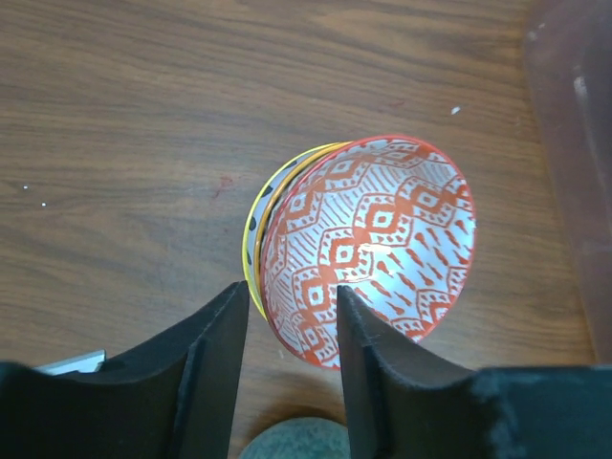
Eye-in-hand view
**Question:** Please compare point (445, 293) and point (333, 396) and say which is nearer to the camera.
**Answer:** point (445, 293)

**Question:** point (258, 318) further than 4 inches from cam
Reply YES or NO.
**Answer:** YES

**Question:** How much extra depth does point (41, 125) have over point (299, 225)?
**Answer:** 2.2 inches

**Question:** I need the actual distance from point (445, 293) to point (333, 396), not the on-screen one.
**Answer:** 4.6 inches

